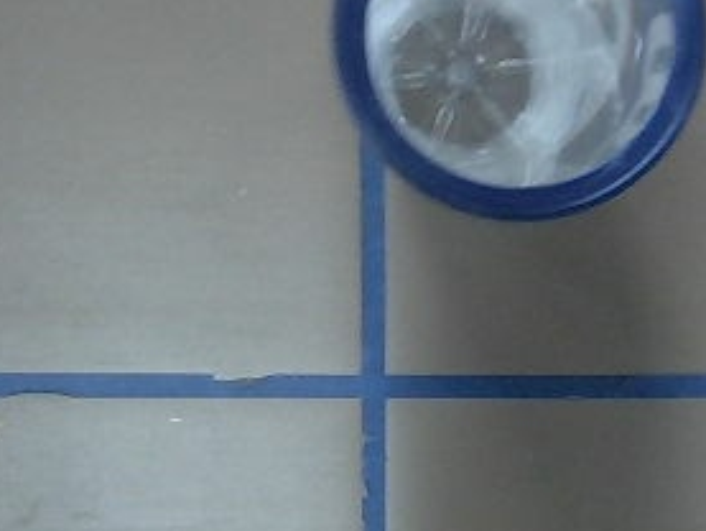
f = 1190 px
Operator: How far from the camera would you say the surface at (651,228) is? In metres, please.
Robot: 0.462 m
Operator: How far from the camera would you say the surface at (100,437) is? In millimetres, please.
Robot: 482 mm
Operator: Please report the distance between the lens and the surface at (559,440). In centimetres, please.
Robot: 47.5 cm
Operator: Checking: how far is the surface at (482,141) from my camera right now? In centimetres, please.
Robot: 46.0 cm
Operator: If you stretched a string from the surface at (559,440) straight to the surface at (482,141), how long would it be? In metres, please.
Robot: 0.123 m
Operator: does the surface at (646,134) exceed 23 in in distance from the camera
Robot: no
